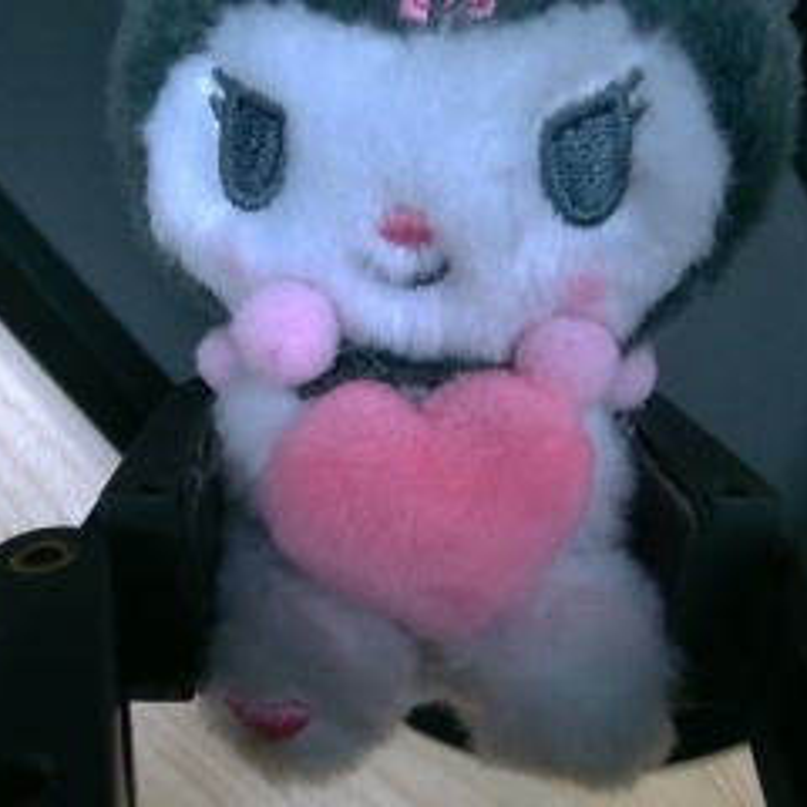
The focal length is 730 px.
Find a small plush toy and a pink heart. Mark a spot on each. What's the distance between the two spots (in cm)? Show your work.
Small plush toy: pixel (462, 176), depth: about 6.8 cm
Pink heart: pixel (421, 495), depth: about 6.8 cm
Difference in the image plane: about 3.0 cm
Depth difference = 6.8 - 6.8 = 0.0 cm
Distance = sqrt(difference in the image plane^2 + depth difference^2) = sqrt(3.0^2 + 0.0^2) = 3.0 cm
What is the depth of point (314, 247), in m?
0.073
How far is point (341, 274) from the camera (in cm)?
7.3
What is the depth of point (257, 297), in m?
0.074
